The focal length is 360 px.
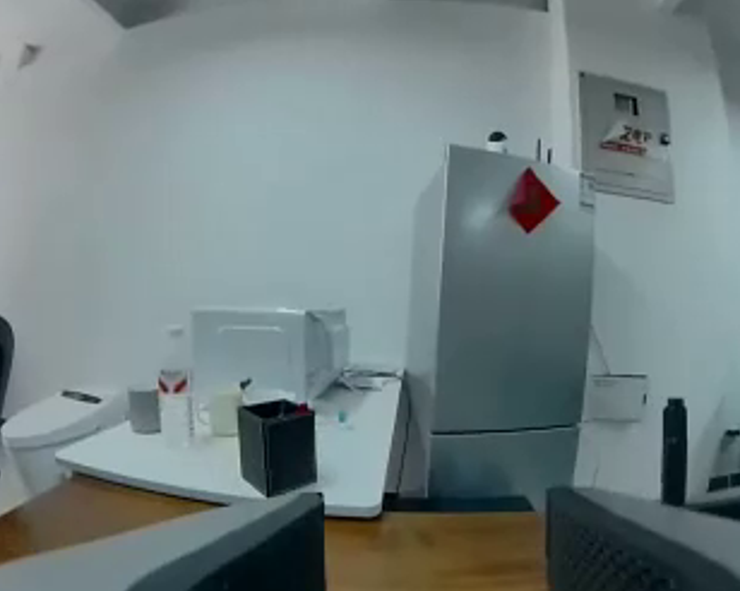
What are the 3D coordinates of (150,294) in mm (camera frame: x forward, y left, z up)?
(1686, 1079, 10)

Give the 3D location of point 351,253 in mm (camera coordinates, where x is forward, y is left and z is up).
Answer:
(1533, 78, 177)

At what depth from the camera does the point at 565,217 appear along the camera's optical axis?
0.95m

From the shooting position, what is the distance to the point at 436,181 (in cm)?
107.2

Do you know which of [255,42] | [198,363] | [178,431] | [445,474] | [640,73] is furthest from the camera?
[255,42]

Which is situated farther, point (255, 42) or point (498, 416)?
point (255, 42)

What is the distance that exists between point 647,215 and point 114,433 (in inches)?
72.28

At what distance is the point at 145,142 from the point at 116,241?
20.48 inches

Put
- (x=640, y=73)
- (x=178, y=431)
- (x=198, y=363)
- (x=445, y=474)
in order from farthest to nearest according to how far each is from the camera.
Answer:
(x=640, y=73)
(x=445, y=474)
(x=198, y=363)
(x=178, y=431)

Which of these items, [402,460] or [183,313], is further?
[183,313]

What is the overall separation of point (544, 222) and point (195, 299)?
4.909 ft

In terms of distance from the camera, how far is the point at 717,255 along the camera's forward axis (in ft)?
3.80

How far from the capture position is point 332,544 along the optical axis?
0.40 m

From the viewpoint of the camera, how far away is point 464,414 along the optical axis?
94.5 centimetres

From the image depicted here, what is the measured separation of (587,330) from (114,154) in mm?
2340

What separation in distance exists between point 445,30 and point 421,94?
394 millimetres

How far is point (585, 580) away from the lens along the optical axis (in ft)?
0.24

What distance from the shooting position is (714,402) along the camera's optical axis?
117.2 cm

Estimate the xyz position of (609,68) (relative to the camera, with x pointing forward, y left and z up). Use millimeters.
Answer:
(1208, -991, 1001)

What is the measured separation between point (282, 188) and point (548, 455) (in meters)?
1.47

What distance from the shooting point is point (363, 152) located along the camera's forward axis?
1.53m

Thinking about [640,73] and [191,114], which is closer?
[640,73]

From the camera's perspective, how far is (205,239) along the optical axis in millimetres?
1637
